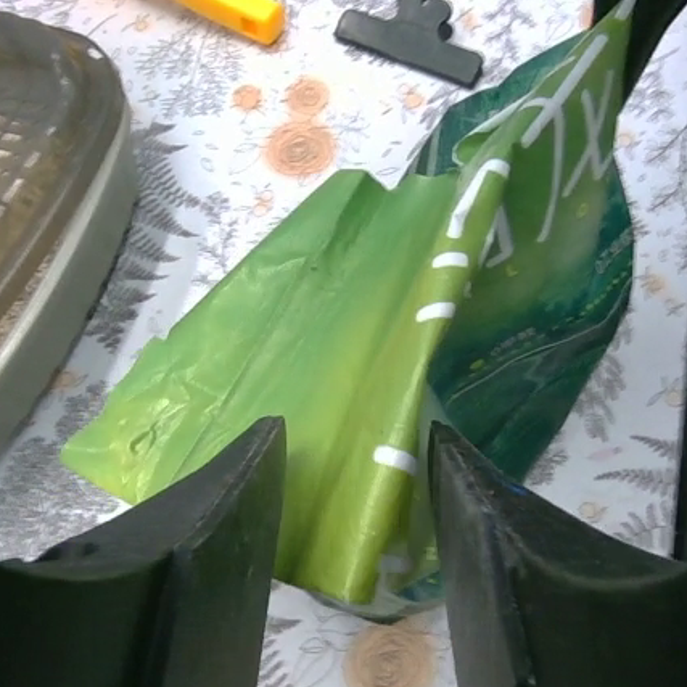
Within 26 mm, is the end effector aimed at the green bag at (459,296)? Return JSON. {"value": false}
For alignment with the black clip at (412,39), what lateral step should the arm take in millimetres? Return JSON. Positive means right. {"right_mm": 31}
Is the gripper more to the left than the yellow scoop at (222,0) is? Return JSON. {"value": false}
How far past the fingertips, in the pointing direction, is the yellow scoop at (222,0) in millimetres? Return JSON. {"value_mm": 353}
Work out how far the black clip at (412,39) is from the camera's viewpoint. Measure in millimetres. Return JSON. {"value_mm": 399}
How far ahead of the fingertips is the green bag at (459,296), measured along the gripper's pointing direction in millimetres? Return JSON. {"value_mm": 14}
